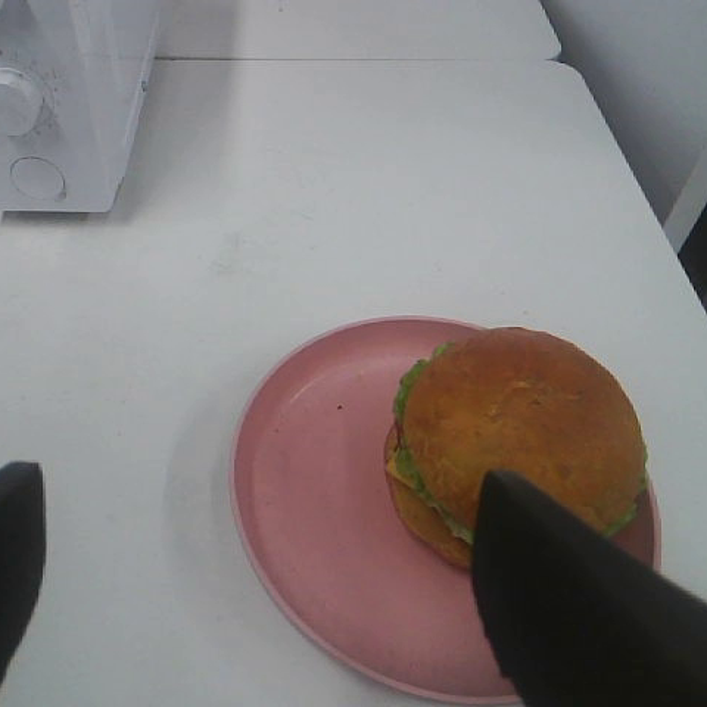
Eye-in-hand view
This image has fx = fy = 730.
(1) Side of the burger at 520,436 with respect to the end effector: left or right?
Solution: Right.
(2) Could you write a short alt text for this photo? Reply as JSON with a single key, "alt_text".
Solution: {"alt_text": "A burger with lettuce on a pink plate, on a white surface, with dark gripper fingers in the foreground"}
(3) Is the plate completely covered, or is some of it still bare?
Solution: Much of the plate is still bare, with the food sitting toward its right side.
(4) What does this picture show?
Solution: It shows a burger on a round pink plate on a white surface, with dark gripper fingers at the edges and part of a white appliance with a knob at the top left.
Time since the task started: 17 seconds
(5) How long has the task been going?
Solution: 17 seconds
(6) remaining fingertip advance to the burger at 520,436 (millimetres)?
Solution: 158 millimeters.
